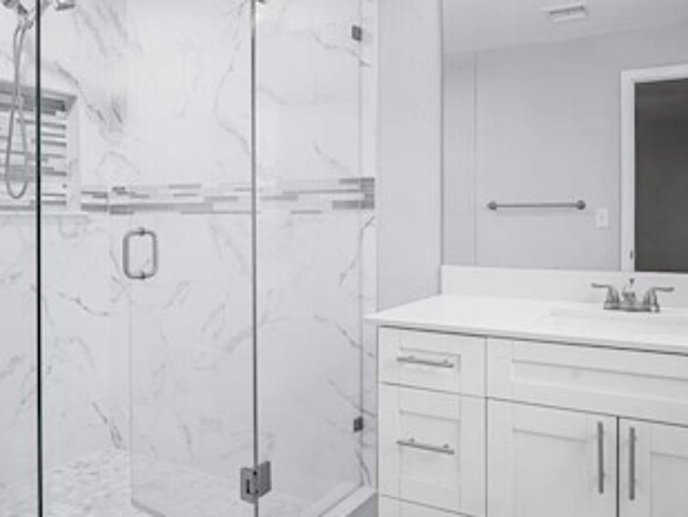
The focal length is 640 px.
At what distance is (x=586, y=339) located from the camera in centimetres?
155

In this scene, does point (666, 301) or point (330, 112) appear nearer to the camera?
point (666, 301)

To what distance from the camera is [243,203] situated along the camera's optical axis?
6.95ft

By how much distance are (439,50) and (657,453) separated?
1.57 meters

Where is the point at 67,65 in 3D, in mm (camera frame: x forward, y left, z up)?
(2956, 1273, 898)

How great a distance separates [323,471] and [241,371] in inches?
22.8

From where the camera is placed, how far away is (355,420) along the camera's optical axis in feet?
8.62

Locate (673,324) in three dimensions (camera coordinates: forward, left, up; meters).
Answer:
(1.82, -0.96, -0.19)

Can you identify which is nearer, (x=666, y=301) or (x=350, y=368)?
(x=666, y=301)

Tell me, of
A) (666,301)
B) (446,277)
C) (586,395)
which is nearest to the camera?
(586,395)

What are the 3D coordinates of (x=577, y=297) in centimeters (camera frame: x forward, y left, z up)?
(213, -80, -13)

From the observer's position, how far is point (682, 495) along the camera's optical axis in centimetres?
145

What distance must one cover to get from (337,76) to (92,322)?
1.57 m

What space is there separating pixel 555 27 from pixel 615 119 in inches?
15.1

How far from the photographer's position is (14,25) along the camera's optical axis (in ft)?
4.24

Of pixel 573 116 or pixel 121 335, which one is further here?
pixel 121 335

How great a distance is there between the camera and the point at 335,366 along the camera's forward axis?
99.5 inches

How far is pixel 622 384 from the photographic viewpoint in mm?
1521

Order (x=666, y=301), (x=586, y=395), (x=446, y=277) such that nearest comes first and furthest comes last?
(x=586, y=395), (x=666, y=301), (x=446, y=277)

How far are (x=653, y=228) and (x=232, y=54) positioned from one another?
4.88 feet

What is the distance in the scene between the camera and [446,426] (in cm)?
178

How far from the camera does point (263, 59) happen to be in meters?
2.11

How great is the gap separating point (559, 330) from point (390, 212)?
993mm
